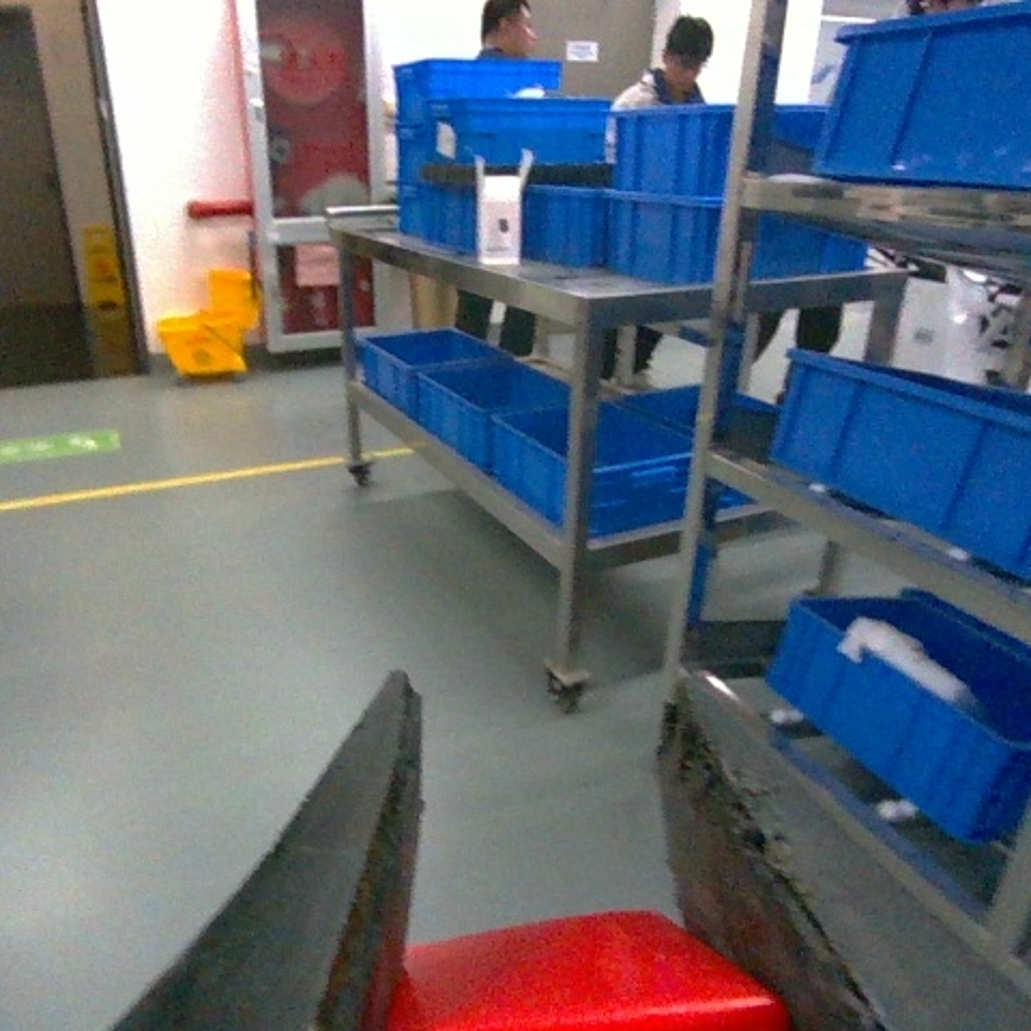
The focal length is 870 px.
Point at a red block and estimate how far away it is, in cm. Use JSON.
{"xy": [583, 980], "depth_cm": 7.1}
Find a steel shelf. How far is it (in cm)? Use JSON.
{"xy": [729, 323], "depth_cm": 131.2}
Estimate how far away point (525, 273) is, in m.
1.852
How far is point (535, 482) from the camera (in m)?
1.902
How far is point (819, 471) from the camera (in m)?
1.256
